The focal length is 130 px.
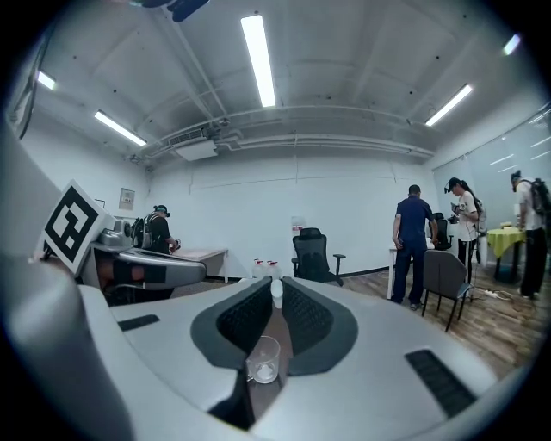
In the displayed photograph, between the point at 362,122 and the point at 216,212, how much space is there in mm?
4450

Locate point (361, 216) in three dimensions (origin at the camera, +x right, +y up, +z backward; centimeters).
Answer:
(188.9, 1.2, -264.5)

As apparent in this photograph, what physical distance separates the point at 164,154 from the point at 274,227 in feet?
13.608

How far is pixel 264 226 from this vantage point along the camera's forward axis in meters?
2.833

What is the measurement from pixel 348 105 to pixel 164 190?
5.655 m

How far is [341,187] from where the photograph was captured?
2.767 m

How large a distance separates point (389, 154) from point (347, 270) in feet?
10.789

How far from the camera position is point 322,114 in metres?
2.503

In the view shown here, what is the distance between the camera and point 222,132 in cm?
252.4

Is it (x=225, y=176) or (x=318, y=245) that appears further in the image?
(x=225, y=176)

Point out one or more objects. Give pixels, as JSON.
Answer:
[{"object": "cup", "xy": [263, 360]}, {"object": "straw", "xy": [277, 292]}]

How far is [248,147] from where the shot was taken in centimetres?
262.2

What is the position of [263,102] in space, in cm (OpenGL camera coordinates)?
(-19.8, 170.1, -155.1)

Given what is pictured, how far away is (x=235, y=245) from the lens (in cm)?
285.7

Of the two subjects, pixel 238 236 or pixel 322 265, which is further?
pixel 238 236

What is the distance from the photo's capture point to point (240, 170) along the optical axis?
10.042 feet

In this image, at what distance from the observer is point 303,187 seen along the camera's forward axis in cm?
285.2
